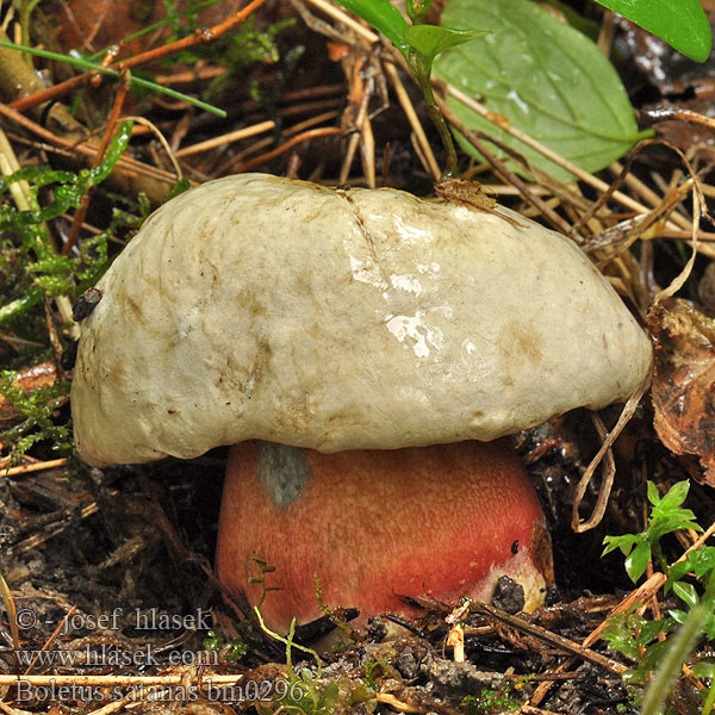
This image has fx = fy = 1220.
The mushroom at 353,384 has a depth from the camera of 24.5 centimeters.
The z-distance from the camera to the spot at 315,94 is 39.8 centimeters.
The small green plant at 654,530 and the mushroom at 353,384 sit about 7.3 centimeters from each other.
A string stretched from the green leaf at 437,39 to the red mushroom stem at 379,528 would measure 11.0 centimeters.
The picture puts the small green plant at 654,530 at a depth of 26.0 centimeters.
distance from the spot at 517,595 to the spot at 315,94 is roughly 19.2 centimeters
